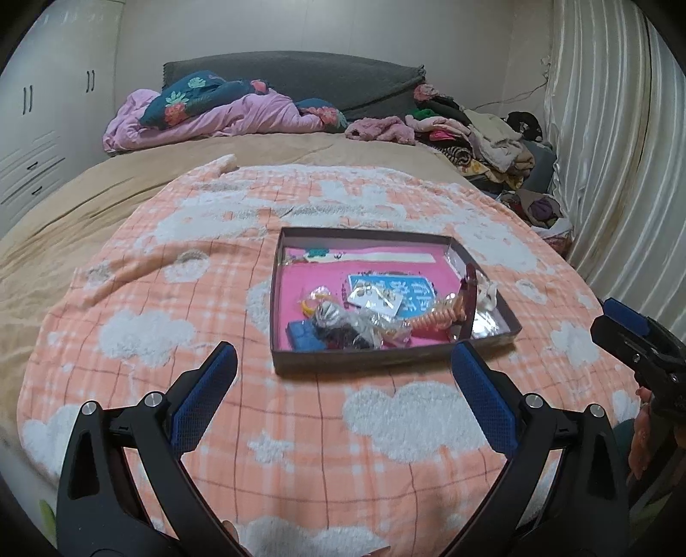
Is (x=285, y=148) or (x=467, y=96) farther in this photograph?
(x=467, y=96)

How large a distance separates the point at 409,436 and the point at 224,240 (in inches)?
14.43

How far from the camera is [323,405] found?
8.94 inches

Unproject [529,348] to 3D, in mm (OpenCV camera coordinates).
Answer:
(267, 109, 296)

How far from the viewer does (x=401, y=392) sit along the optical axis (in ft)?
0.81

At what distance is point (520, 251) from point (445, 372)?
17.01 inches

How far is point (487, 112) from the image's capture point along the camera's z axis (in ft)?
5.98

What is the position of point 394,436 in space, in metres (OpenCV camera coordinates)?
(0.049, 0.154, 0.210)

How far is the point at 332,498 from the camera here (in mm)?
159

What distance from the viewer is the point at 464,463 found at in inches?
7.30

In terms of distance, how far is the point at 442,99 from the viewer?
1.63m

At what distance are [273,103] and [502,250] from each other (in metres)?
1.37

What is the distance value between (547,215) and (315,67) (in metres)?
1.95

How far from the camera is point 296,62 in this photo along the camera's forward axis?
5.030 feet

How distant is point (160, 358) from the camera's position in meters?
0.22

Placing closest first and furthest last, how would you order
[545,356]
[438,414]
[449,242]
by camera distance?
[438,414] < [545,356] < [449,242]

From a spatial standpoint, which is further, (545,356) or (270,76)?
(270,76)

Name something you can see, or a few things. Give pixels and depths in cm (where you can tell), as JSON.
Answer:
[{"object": "earring card", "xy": [380, 300], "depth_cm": 32.9}, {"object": "curtain", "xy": [621, 150]}, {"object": "yellow ring", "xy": [309, 305]}, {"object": "shallow brown box", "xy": [386, 356], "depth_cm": 24.6}, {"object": "dark red watch strap", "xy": [468, 295], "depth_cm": 29.3}, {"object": "peach blanket", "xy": [150, 300], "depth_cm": 28.9}]
